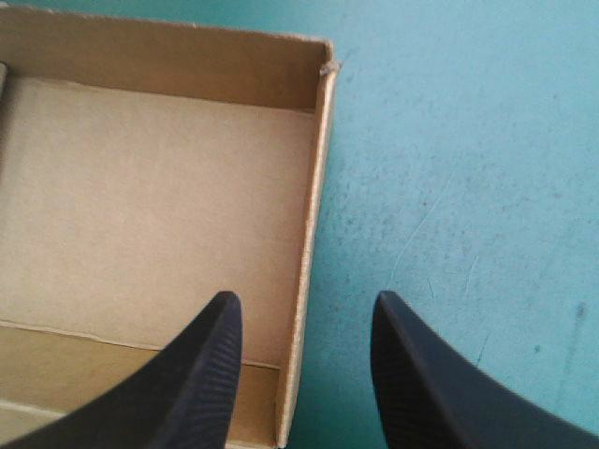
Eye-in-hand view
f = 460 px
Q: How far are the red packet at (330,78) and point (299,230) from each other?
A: Not in this picture.
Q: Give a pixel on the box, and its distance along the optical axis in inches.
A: (140,187), 12.7 in
